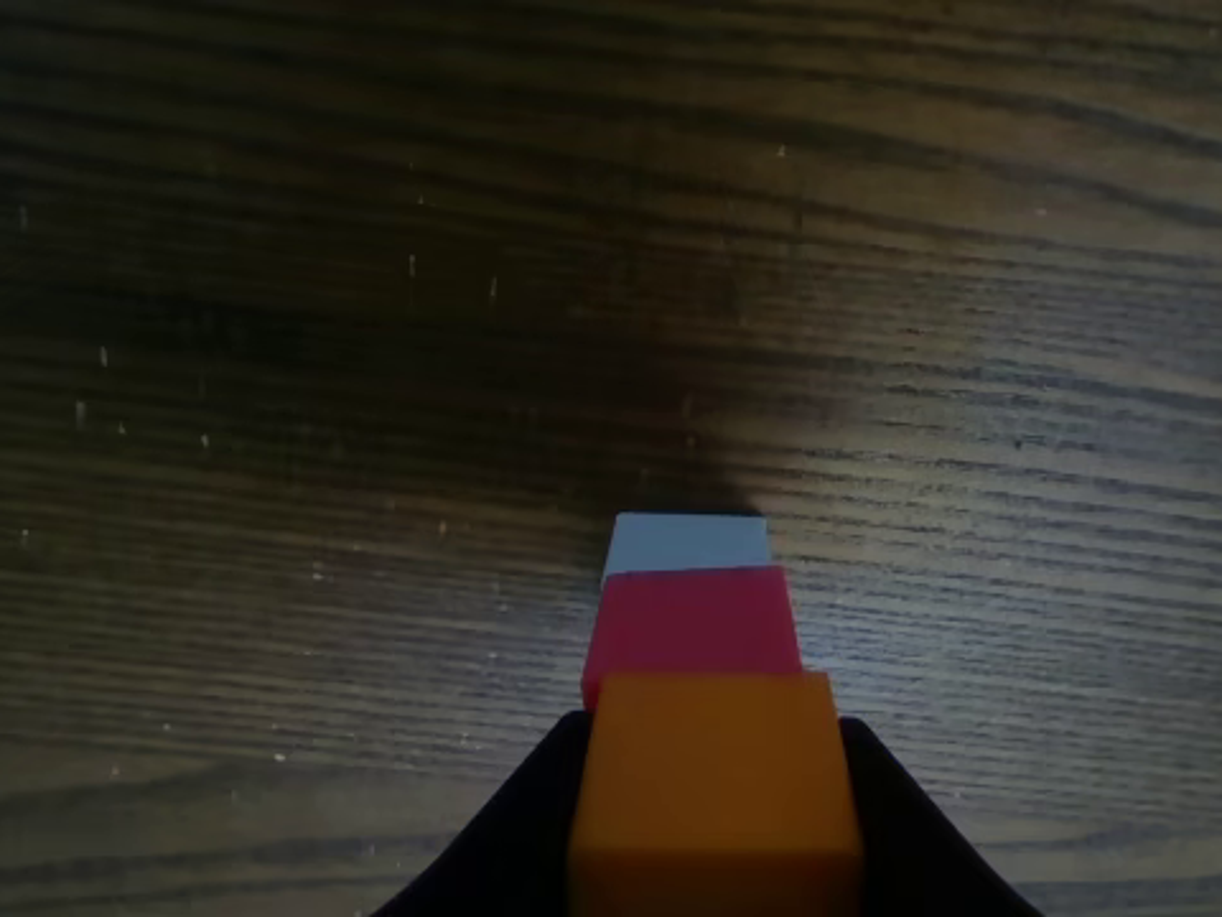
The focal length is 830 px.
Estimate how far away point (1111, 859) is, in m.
0.170
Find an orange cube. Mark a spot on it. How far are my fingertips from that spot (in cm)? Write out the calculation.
Where the fingertips would meet: pixel (704, 766), depth ≈ 9.6 cm
Orange cube: pixel (716, 831), depth ≈ 7.1 cm
Ahead = object depth - fingertip depth = 7.1 - 9.6 = -2.5 cm
Right of the fingertips ≈ 0.1 cm
Down from the fingertips ≈ -0.4 cm
Distance = √(ahead² + right² + down²) = √((-2.5)² + 0.1² + (-0.4)²) = 2.5 cm
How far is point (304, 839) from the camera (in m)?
0.166
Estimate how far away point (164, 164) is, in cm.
12.5
